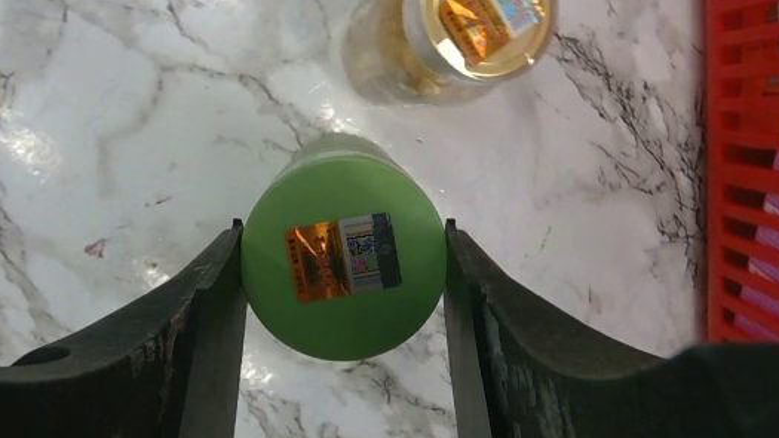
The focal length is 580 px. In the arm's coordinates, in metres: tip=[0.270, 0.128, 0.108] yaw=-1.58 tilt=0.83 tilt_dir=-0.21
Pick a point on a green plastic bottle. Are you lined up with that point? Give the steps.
Green plastic bottle: pixel (343, 235)
Going straight down, the gripper lands at: (348, 244)
Offset right in the image: about -0.004 m
Offset up in the image: about 0.006 m
Image right, in the arm's axes = (cos(yaw), sin(yaw)) = (cos(-1.58), sin(-1.58)) = (-0.009, -1.000)
Image up, in the arm's axes = (-sin(yaw), cos(yaw)) = (1.000, -0.009)
Move = offset right * image right + offset up * image up = -0.004 * (-0.009, -1.000) + 0.006 * (1.000, -0.009) = (0.006, 0.004) m
Target = tip + move = (0.270, 0.128) + (0.006, 0.004) = (0.276, 0.132) m
Length of the move = sqrt(0.006^2 + 0.004^2) = 0.007 m
Lined up (within 0.02 m)? 0.007 < 0.02, so yes
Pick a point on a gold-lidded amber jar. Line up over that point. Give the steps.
Gold-lidded amber jar: pixel (459, 20)
Going straight down, the gripper lands at: (348, 244)
Offset right in the image: about 0.029 m
Offset up in the image: about 0.057 m
Image right, in the arm's axes = (cos(yaw), sin(yaw)) = (cos(-1.58), sin(-1.58)) = (-0.009, -1.000)
Image up, in the arm's axes = (-sin(yaw), cos(yaw)) = (1.000, -0.009)
Move = offset right * image right + offset up * image up = 0.029 * (-0.009, -1.000) + 0.057 * (1.000, -0.009) = (0.057, -0.030) m
Target = tip + move = (0.270, 0.128) + (0.057, -0.030) = (0.327, 0.098) m
Length of the move = sqrt(0.057^2 + (-0.030)^2) = 0.064 m
Lined up before the move (within 0.02 m)? 0.064 >= 0.02, so no
